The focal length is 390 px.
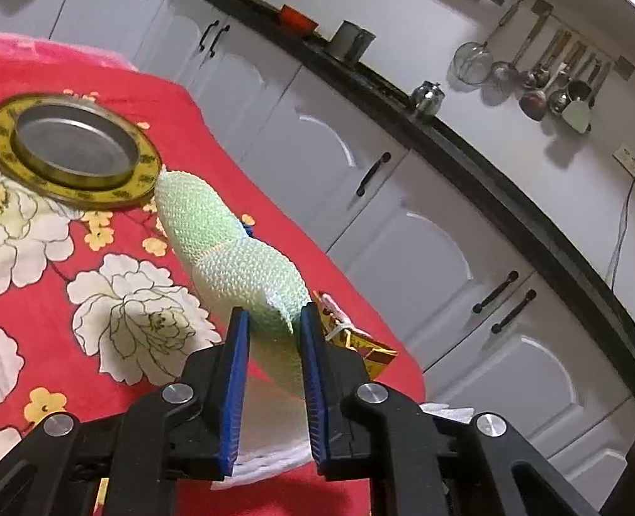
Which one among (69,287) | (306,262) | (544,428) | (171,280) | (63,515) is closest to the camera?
(63,515)

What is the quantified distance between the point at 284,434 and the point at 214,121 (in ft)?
3.812

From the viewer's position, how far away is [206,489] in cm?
18.9

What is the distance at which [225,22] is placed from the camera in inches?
42.74

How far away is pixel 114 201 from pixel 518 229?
28.45 inches

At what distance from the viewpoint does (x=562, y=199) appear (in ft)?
3.658

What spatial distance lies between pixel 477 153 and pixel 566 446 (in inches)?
38.38

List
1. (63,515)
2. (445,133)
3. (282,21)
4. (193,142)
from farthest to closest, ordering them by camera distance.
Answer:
(445,133) → (282,21) → (193,142) → (63,515)

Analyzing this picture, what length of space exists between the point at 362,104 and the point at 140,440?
3.011 feet

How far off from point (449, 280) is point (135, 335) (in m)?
0.720

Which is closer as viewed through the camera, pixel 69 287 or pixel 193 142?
pixel 69 287

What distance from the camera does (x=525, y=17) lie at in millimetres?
1051

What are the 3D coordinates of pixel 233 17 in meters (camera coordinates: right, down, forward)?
(-0.257, -0.784, 1.067)

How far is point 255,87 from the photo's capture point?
1.052 meters

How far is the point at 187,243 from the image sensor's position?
0.485 ft

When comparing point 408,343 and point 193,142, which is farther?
point 408,343

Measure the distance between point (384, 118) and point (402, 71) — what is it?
658 mm

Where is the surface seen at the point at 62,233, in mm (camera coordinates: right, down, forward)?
(-187, -15, 242)

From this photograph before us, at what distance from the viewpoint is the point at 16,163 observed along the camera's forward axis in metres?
0.246

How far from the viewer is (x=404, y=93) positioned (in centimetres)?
133.2

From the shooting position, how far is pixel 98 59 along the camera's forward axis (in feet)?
1.692

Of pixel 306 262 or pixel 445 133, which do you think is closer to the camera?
pixel 306 262

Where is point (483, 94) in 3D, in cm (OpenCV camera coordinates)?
(60.8, -56.2, 120.4)
